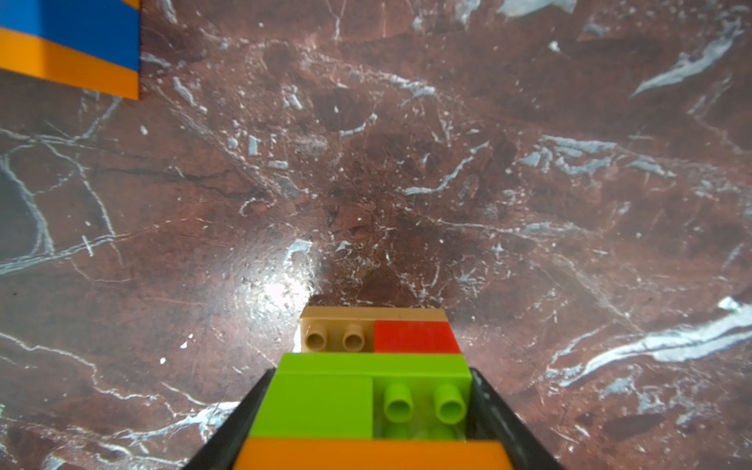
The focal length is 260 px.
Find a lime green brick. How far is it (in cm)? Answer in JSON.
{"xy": [311, 405], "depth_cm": 7.5}
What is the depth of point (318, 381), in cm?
8.2
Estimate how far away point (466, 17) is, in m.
0.094
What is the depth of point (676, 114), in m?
0.099
